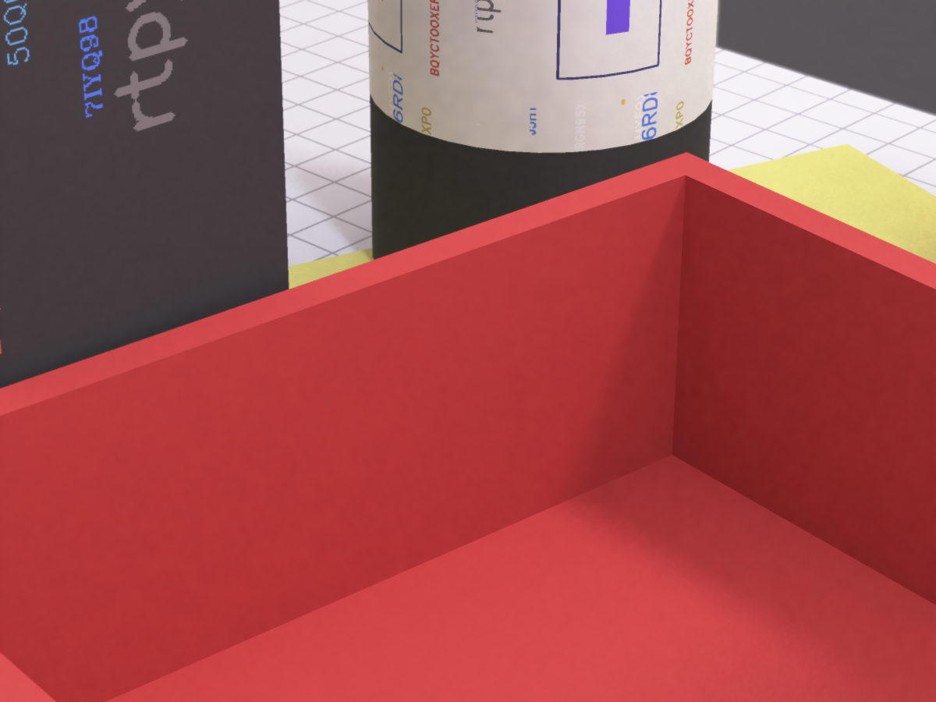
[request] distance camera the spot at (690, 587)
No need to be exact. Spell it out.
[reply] forty-four centimetres
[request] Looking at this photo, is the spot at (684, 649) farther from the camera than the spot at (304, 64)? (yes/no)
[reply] no
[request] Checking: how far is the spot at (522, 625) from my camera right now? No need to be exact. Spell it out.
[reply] forty-three centimetres
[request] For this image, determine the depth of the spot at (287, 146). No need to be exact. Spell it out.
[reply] sixty-three centimetres
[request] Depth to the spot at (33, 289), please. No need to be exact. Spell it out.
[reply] thirty-nine centimetres
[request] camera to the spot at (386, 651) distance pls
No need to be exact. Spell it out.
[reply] forty-two centimetres
